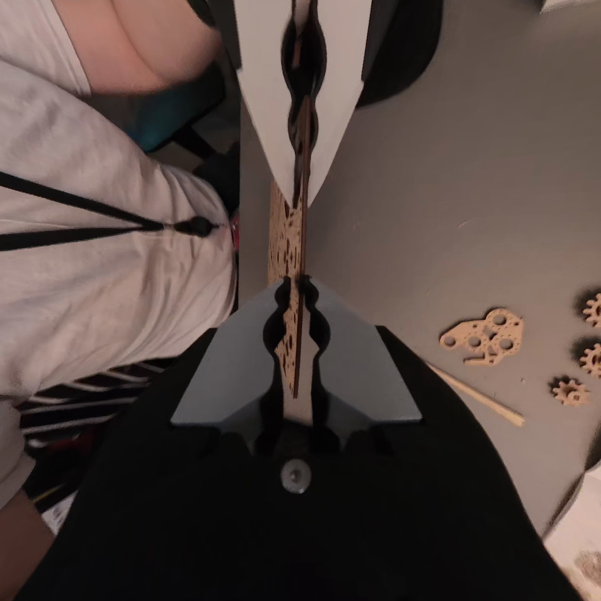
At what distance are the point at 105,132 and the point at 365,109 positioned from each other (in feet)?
0.98

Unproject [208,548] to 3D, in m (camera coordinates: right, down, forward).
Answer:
(-0.015, 0.041, 0.041)

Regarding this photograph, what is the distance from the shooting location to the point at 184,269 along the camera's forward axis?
371 millimetres

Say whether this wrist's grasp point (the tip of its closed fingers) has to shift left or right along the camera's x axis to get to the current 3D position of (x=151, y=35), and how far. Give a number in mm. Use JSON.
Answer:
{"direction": "left", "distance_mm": 163}

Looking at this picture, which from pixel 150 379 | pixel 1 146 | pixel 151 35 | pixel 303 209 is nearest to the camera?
pixel 303 209

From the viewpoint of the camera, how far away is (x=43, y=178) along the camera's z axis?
0.839ft

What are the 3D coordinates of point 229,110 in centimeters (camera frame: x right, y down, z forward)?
(-32.7, -87.3, 116.2)

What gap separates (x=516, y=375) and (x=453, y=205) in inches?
6.37

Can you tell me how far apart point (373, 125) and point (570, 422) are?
31.9 cm

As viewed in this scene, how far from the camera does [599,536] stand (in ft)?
0.69

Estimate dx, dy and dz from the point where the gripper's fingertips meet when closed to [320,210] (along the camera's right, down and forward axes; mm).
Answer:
(24, -88, 129)

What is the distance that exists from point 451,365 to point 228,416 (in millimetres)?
248

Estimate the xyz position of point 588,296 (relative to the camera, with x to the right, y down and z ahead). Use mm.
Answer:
(228, -3, 200)

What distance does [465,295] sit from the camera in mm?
234

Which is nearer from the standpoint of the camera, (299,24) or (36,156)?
(299,24)

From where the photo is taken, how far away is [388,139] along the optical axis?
0.24 metres

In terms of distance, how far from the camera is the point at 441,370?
25.0cm

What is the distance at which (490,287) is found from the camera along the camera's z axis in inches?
8.88

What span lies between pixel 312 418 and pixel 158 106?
0.62m

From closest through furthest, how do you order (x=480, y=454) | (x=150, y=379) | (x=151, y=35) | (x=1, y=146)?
(x=480, y=454), (x=1, y=146), (x=151, y=35), (x=150, y=379)

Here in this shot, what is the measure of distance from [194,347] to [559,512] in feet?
1.13

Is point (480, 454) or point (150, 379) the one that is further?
point (150, 379)

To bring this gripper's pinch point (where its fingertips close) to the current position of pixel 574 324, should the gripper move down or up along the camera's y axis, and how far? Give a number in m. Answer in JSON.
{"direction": "down", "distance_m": 0.033}

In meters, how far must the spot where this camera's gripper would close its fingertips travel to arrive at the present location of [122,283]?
0.27

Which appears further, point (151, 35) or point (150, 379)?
point (150, 379)

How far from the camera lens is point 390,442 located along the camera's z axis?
6.0 cm

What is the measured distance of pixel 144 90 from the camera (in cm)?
33.8
